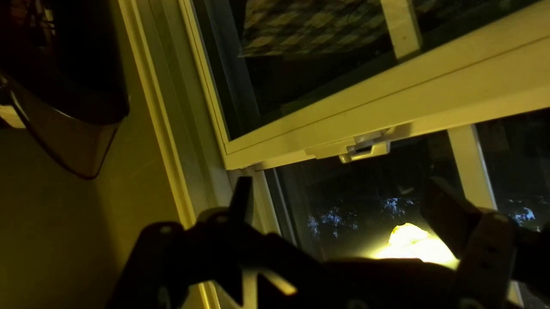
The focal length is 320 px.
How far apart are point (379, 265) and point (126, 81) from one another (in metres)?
0.631

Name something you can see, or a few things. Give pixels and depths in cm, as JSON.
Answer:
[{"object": "meeting rail", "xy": [344, 118], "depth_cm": 22.4}, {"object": "small pale sash lock", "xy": [368, 148], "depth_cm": 23.9}]

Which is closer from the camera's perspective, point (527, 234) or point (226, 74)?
point (527, 234)

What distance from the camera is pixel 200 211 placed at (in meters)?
0.419

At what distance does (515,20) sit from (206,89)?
0.331 m

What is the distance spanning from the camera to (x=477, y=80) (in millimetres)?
151

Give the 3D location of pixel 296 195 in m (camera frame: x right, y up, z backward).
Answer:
(0.027, -0.055, -0.436)

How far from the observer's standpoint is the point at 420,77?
0.173 metres

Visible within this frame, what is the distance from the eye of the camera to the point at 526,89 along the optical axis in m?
0.136

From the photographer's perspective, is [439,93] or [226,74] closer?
[439,93]

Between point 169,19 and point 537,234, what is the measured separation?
435 millimetres

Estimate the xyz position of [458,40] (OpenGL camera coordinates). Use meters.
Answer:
(0.089, 0.057, -0.154)

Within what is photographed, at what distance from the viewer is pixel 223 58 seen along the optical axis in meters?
0.398

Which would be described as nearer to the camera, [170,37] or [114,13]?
[170,37]

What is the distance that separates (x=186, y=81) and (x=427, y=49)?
12.50 inches

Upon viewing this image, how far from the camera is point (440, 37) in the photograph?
16.9 cm

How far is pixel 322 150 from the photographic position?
0.841 ft

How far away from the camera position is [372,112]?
204 millimetres
